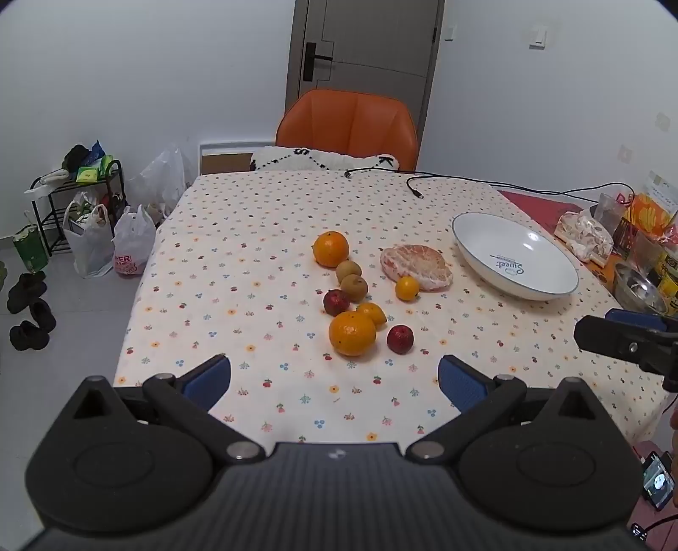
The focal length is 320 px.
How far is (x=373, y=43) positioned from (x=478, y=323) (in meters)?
1.81

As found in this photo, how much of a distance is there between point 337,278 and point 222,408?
0.603 ft

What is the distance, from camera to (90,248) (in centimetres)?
127.0

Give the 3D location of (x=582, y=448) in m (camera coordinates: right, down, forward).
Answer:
(0.055, 0.037, 0.047)

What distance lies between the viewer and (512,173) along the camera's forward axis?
3.889 feet

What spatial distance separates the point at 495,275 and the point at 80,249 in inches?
70.84

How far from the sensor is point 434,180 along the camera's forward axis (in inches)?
27.47

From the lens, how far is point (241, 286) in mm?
323

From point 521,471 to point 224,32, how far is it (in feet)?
6.30

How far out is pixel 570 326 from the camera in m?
0.33

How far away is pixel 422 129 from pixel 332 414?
2.02m

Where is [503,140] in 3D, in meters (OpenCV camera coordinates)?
(0.765, -0.657, 1.195)

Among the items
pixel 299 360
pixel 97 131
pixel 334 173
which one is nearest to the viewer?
pixel 299 360

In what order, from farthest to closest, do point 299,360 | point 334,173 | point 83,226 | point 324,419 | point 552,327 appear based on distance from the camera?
1. point 83,226
2. point 334,173
3. point 552,327
4. point 299,360
5. point 324,419

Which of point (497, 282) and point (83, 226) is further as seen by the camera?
point (83, 226)

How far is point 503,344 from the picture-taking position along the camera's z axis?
0.29 metres

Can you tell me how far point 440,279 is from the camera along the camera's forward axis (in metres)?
0.34

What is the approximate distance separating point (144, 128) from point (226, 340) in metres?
1.79

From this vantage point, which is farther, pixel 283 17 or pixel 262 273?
pixel 283 17

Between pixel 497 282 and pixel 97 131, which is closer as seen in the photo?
pixel 497 282

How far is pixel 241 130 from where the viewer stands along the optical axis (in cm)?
160.4

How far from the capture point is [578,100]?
2.453ft

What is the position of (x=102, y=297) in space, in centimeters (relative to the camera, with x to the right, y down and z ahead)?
(-118.4, 7.2, 127.5)
